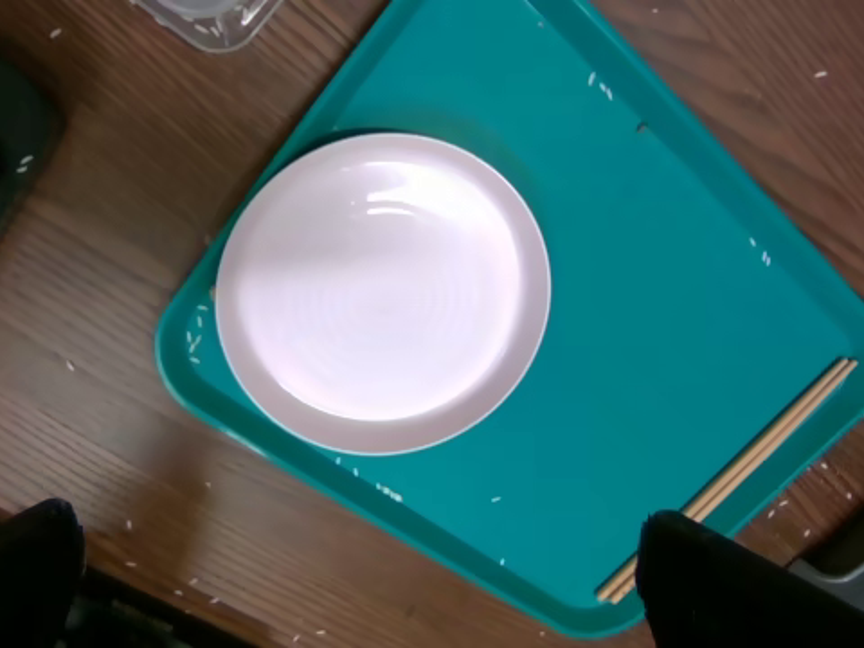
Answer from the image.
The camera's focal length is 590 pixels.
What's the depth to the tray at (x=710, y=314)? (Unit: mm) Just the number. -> 373
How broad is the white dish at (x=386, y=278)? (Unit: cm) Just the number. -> 19.1
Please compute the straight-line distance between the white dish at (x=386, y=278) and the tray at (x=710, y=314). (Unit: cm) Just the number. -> 21.4
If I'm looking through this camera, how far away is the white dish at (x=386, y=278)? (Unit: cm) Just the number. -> 33.6
